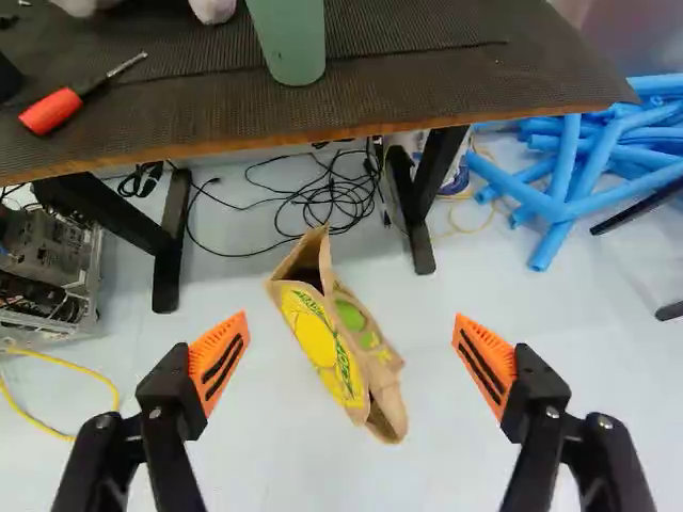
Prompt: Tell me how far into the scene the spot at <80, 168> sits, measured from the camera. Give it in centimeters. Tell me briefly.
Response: The z-distance from the camera to the spot at <80, 168> is 27.0 cm.

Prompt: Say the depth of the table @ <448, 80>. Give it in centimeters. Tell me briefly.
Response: The table @ <448, 80> lies at roughly 31.0 cm from the camera.

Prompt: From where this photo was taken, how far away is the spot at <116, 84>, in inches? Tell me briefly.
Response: The spot at <116, 84> is at a depth of 11.8 in.

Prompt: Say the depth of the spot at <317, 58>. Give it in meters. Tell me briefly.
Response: The range from the camera to the spot at <317, 58> is 0.285 m.

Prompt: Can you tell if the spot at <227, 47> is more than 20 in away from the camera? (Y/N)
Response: N

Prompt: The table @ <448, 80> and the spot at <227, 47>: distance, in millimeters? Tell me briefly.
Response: Between the table @ <448, 80> and the spot at <227, 47>, the distance is 283 mm.

